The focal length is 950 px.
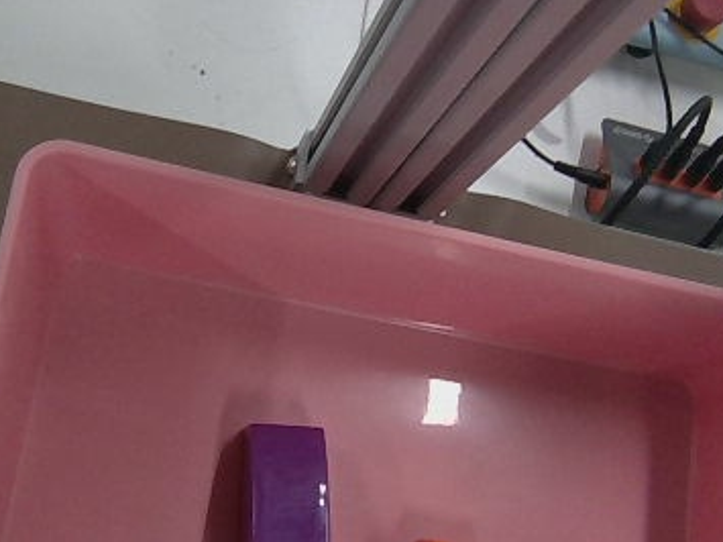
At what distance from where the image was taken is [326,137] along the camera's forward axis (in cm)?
37.0

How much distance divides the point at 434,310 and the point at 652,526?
0.146 m

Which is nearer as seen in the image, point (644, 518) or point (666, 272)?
point (644, 518)

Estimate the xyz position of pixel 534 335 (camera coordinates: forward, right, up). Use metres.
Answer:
(0.427, 0.077, -0.029)

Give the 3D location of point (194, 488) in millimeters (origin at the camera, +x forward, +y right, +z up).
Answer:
(387, -69, -90)

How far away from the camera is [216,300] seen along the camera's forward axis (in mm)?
411

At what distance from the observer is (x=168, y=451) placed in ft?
1.275

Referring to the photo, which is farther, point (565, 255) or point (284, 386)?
point (284, 386)

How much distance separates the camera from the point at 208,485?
389mm

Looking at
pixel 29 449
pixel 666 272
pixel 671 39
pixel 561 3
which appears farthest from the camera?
pixel 671 39

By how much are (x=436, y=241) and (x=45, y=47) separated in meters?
0.307

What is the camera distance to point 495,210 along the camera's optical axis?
0.457 metres

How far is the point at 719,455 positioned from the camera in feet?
1.427

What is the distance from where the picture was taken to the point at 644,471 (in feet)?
1.455

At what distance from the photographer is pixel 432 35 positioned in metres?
0.286

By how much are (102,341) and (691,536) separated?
0.924 ft

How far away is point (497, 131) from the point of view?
339 millimetres

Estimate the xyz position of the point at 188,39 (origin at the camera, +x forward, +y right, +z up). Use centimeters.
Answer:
(56.2, -10.2, 13.6)

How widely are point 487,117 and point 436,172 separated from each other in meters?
0.050

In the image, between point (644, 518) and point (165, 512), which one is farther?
point (644, 518)

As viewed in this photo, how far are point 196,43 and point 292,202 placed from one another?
0.270m

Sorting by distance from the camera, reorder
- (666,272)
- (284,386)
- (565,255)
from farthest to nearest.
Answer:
(666,272)
(284,386)
(565,255)

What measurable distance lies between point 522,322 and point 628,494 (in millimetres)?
100
